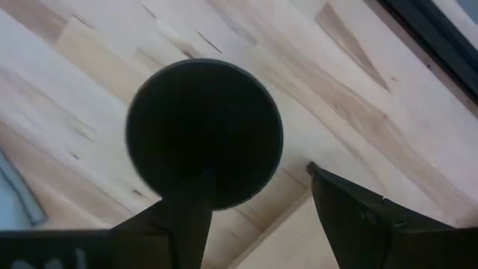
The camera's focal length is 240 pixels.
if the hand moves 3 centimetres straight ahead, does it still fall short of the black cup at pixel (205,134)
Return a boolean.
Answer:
False
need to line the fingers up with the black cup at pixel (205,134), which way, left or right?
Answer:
Left
